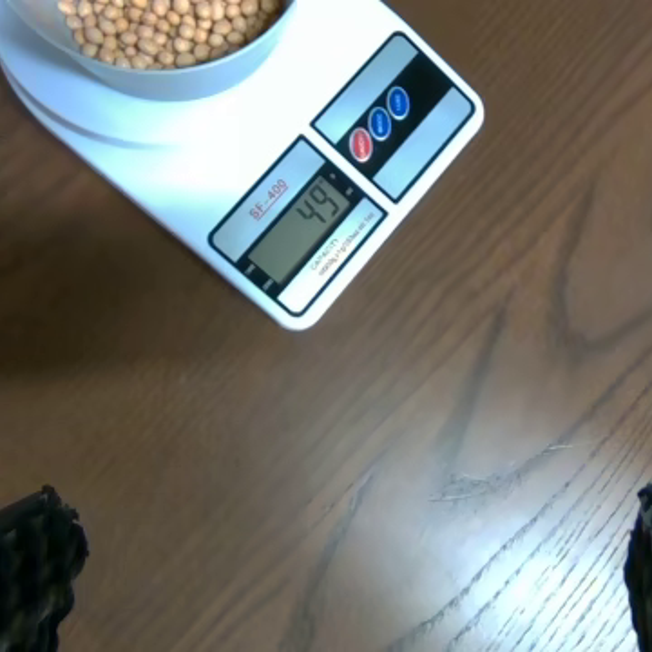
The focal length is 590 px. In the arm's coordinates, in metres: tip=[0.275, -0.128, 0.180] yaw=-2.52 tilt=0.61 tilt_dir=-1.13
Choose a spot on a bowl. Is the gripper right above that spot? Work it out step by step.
Bowl: at (180, 84)
Where the gripper would land: (306, 453)
Gap right in the image ≈ -0.054 m
Gap up in the image ≈ 0.142 m
Image right, in the arm's axes = (cos(yaw), sin(yaw)) = (cos(-2.52), sin(-2.52)) = (-0.813, -0.582)
Image up, in the arm's axes = (-sin(yaw), cos(yaw)) = (0.582, -0.813)
Move = gap right · image right + gap up · image up = -0.054 · (-0.813, -0.582) + 0.142 · (0.582, -0.813) = (0.127, -0.084) m
New position = tip + move = (0.275, -0.128) + (0.127, -0.084) = (0.402, -0.212) m
Length of the move = √(0.127² + (-0.084)²) = 0.152 m
Lined up (within 0.02 m)? 0.152 ≥ 0.02, so no
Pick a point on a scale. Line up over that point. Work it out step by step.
Scale: at (279, 171)
Where the gripper would land: (306, 453)
Gap right in the image ≈ -0.016 m
Gap up in the image ≈ 0.129 m
Image right, in the arm's axes = (cos(yaw), sin(yaw)) = (cos(-2.52), sin(-2.52)) = (-0.813, -0.582)
Image up, in the arm's axes = (-sin(yaw), cos(yaw)) = (0.582, -0.813)
Move = gap right · image right + gap up · image up = -0.016 · (-0.813, -0.582) + 0.129 · (0.582, -0.813) = (0.088, -0.096) m
New position = tip + move = (0.275, -0.128) + (0.088, -0.096) = (0.363, -0.224) m
Length of the move = √(0.088² + (-0.096)²) = 0.130 m
Lined up before moving (within 0.02 m)? 0.130 ≥ 0.02, so no
